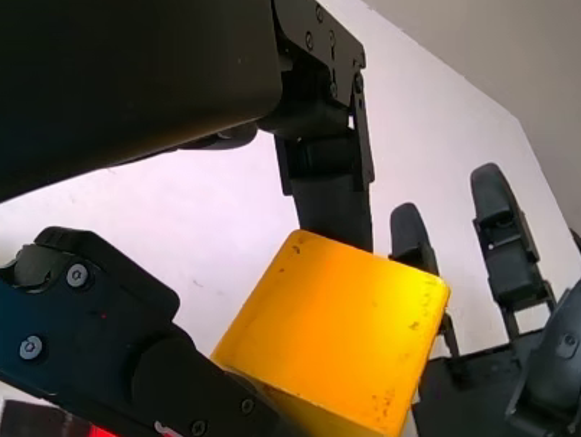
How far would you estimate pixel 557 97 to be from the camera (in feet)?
2.39

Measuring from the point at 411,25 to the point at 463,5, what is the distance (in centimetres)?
5.5

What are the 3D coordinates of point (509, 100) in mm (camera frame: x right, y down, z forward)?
(268, -146, 731)

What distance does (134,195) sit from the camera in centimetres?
29.2

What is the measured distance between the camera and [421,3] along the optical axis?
2.023ft

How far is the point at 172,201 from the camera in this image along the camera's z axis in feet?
1.00

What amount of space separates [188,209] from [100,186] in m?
0.05

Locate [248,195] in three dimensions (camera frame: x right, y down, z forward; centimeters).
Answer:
(-2.6, -1.4, 34.7)

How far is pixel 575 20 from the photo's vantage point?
0.64 m

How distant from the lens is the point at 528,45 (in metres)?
0.67

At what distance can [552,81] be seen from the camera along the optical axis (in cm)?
70.8

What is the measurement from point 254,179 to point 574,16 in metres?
0.47

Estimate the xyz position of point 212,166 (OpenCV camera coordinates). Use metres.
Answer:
(-0.048, -0.031, 0.341)

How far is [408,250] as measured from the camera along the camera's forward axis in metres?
0.32

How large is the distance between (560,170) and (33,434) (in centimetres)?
80.0

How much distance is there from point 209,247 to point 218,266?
0.45 inches

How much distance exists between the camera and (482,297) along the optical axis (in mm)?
481
